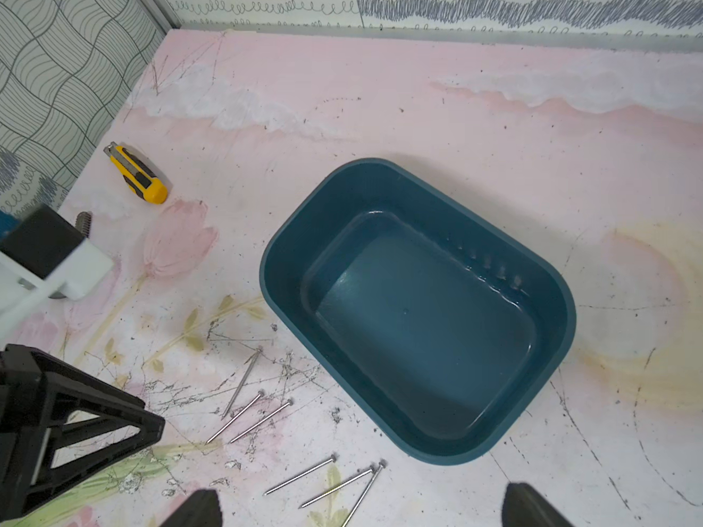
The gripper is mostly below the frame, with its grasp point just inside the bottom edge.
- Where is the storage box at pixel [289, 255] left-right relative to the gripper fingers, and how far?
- Roughly 7.0cm left for the storage box at pixel [289, 255].
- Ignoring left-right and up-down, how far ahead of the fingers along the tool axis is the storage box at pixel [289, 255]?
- Approx. 27.5cm.
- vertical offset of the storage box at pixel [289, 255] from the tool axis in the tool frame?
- The TCP, moving up or down in the tool frame to center on the storage box at pixel [289, 255], needs to go 3.3cm down.
